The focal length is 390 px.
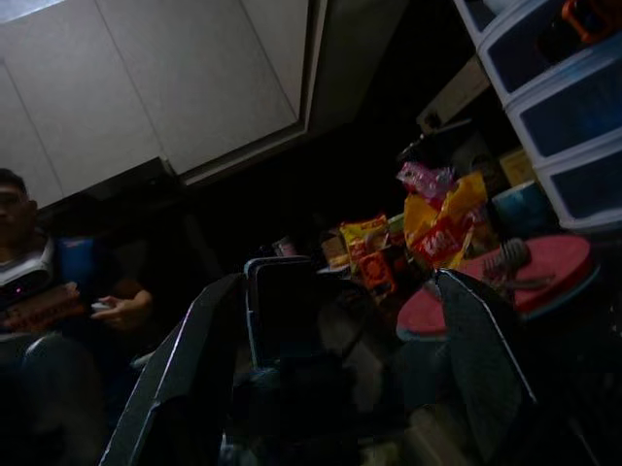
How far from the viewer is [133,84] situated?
1.508 m

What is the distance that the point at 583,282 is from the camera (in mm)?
346

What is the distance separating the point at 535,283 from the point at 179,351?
1.315ft

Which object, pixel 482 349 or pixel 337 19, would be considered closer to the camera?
pixel 482 349

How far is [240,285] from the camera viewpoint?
3.90 inches

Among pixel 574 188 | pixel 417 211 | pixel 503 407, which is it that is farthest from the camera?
pixel 417 211

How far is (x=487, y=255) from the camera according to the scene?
54.8 cm

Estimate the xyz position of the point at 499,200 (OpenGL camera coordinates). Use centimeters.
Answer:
(36.6, 4.6, -75.3)

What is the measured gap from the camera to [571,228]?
1.898ft

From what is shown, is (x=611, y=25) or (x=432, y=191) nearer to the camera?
(x=611, y=25)

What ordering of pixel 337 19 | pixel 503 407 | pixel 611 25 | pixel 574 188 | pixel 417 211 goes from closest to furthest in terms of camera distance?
pixel 503 407 → pixel 611 25 → pixel 574 188 → pixel 417 211 → pixel 337 19

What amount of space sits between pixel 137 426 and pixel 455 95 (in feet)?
3.854

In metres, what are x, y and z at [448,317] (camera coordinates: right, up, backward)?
(0.037, -0.025, -0.103)

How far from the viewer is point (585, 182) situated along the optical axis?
0.566 m

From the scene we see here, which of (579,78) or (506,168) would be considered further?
(506,168)

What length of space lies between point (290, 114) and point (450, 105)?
68.1 centimetres

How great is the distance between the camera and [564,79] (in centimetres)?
51.0

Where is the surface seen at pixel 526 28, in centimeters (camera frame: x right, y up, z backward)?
(30.3, 27.2, -54.5)

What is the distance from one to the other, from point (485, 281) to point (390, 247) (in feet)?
0.972

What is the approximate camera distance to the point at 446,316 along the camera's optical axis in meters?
0.105

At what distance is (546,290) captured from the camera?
34.9 centimetres

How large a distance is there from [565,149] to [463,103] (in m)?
0.540

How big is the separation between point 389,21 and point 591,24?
0.731 metres
